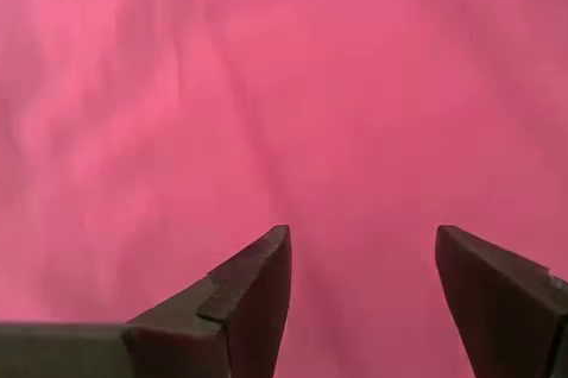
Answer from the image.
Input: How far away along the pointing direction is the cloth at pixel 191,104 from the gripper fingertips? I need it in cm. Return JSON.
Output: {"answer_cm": 6.7}
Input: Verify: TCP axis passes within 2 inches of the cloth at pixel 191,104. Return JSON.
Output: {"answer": false}
